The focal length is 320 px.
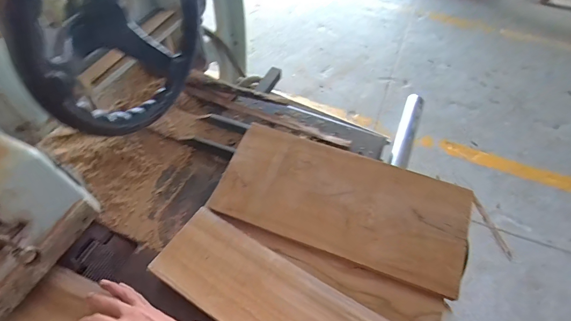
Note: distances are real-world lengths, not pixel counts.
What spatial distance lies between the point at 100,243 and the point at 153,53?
44.1cm

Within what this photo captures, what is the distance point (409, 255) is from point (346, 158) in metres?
0.221

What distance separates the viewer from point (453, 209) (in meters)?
0.601

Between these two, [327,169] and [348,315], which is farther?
[327,169]

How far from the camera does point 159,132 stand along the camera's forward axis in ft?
2.491

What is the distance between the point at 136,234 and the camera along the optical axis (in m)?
0.633

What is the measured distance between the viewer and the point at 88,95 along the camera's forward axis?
0.616 meters

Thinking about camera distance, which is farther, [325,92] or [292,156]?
[325,92]

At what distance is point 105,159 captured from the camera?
72.4 centimetres

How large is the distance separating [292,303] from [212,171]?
35.0 cm

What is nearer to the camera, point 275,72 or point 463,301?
point 275,72

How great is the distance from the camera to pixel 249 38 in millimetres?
2674

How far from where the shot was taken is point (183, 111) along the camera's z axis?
818mm

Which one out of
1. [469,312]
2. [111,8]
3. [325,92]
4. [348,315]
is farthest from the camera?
[325,92]

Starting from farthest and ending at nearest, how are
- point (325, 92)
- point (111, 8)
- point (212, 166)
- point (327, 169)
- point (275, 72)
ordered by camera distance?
1. point (325, 92)
2. point (275, 72)
3. point (212, 166)
4. point (327, 169)
5. point (111, 8)

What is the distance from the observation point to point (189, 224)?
0.599m

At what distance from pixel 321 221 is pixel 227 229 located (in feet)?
0.572

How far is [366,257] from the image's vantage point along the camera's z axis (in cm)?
56.8

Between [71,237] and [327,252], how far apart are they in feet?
1.484

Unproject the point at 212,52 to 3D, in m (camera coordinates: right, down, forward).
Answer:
(-0.250, -0.373, 1.115)

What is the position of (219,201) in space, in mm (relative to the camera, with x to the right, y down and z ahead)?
(-129, 81, 625)

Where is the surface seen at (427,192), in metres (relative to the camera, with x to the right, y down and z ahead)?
(0.283, 0.063, 0.626)

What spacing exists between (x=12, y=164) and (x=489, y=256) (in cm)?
184.6
